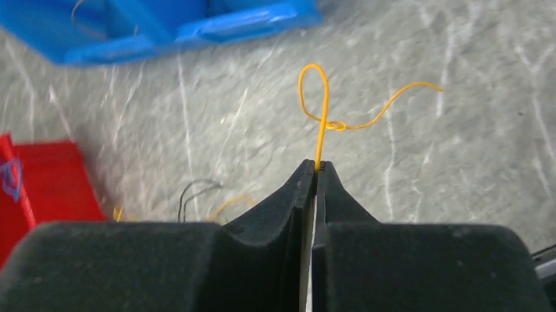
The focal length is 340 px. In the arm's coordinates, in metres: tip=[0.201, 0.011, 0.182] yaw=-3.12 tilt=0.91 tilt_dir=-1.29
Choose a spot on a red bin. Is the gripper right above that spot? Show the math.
Red bin: at (57, 199)
Going straight down, the gripper lands at: (385, 144)
Gap right in the picture: about -0.364 m
Gap up in the picture: about -0.067 m
Picture right, in the arm's axes = (cos(yaw), sin(yaw)) = (cos(-3.12), sin(-3.12)) = (-1.000, -0.022)
Picture up, in the arm's axes = (-sin(yaw), cos(yaw)) = (0.022, -1.000)
Move = gap right * picture right + gap up * picture up = -0.364 * (-1.000, -0.022) + (-0.067) * (0.022, -1.000) = (0.363, 0.075) m
New position = tip + move = (0.201, 0.011) + (0.363, 0.075) = (0.564, 0.086) m
Length of the move = sqrt(0.363^2 + 0.075^2) = 0.371 m
Lined up (within 0.02 m)? 0.371 >= 0.02, so no
